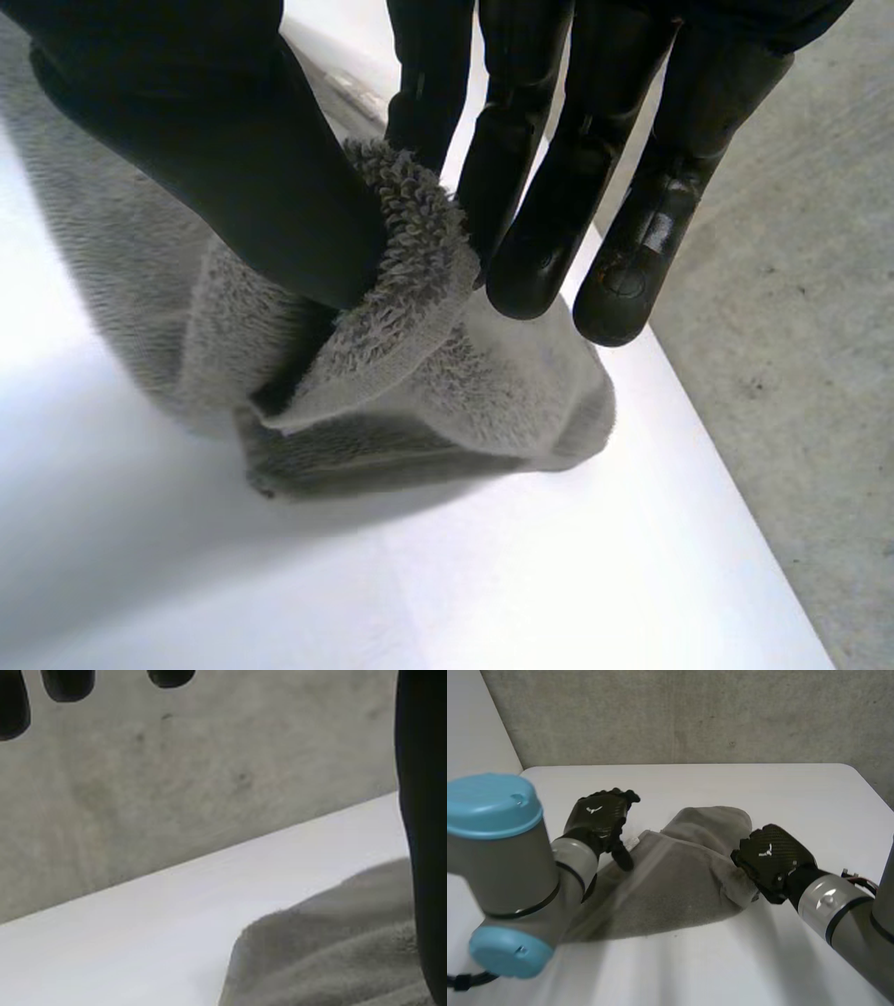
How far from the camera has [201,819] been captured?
2.494 ft

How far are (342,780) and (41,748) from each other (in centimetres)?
38.4

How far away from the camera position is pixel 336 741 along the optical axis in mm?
824

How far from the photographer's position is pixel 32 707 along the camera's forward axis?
65.9 cm

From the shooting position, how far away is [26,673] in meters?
0.65

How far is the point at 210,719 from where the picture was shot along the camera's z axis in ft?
2.45

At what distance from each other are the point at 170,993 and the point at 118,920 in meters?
0.16

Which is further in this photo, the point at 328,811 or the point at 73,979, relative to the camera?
the point at 328,811

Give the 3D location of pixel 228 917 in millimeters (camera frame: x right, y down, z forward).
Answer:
(4, 77, 608)

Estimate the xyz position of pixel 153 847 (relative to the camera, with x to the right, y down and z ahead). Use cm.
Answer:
(-8.1, 1.1, 74.0)

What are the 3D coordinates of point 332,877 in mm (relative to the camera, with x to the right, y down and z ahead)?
(112, 42, 657)

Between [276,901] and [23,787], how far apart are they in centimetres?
29.1

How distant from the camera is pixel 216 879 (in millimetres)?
697

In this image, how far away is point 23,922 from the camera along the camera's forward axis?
66.6 cm

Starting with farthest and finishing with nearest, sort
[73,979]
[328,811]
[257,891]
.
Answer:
1. [328,811]
2. [257,891]
3. [73,979]

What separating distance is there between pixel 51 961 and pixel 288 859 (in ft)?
0.94

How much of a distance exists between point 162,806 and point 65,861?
12.8 centimetres

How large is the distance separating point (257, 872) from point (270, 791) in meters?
0.14

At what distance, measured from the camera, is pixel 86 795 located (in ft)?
2.29

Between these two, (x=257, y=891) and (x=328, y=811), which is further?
(x=328, y=811)

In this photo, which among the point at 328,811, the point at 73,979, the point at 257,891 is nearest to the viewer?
the point at 73,979

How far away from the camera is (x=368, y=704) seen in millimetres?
836
